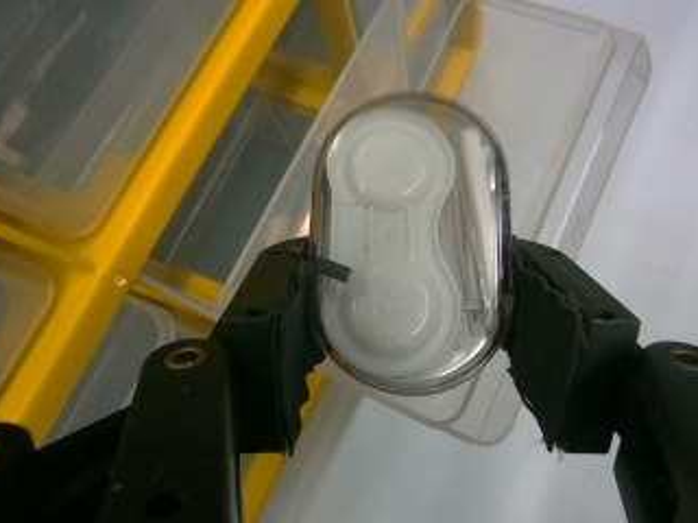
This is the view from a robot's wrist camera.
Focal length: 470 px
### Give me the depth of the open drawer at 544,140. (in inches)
12.9

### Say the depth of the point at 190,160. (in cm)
13.4

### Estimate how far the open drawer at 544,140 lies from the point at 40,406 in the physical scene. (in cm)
32.3

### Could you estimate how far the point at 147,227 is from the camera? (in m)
0.125

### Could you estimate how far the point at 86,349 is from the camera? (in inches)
4.7

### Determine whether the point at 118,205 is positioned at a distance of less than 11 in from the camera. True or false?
true

